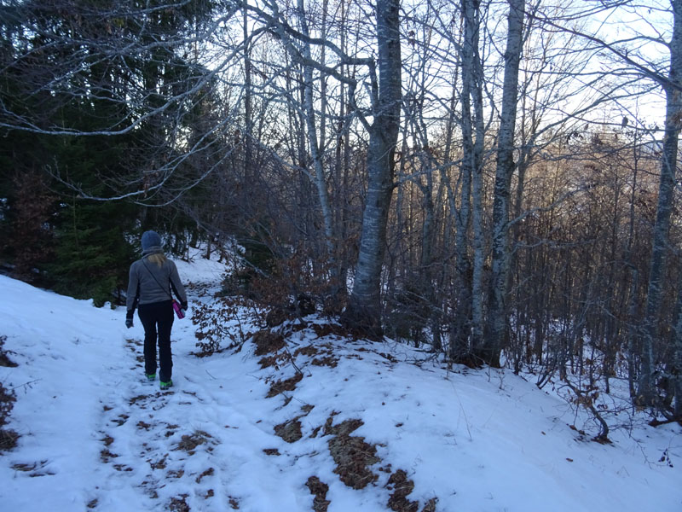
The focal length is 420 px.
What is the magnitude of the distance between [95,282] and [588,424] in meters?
12.3

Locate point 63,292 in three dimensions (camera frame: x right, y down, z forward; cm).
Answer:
(-772, 101, 1182)

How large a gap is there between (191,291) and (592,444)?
15316 mm

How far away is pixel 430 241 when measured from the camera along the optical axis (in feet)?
36.3

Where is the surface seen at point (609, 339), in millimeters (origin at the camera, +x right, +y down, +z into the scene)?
(7350, 2279, 11641)

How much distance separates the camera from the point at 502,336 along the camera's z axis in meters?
6.72

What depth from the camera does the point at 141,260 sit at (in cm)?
551

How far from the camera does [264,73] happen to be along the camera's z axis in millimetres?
7086

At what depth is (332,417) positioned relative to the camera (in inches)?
170

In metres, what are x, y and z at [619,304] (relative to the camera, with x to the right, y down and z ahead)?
(8.13, 1.41, 12.41)

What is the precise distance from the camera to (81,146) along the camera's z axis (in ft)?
39.7

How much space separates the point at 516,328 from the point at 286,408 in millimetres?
9914

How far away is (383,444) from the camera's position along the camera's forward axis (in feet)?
11.9

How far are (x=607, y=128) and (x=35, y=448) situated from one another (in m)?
7.83

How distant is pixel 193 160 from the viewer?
548 inches

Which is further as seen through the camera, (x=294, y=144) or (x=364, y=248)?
(x=294, y=144)

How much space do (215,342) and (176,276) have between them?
92.6 inches

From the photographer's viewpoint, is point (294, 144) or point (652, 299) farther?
point (294, 144)

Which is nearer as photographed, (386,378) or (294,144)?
(386,378)

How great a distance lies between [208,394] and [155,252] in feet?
6.39

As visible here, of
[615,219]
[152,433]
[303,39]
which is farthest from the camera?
[615,219]

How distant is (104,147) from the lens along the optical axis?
45.5ft

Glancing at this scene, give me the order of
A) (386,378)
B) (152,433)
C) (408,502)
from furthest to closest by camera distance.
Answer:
(386,378)
(152,433)
(408,502)
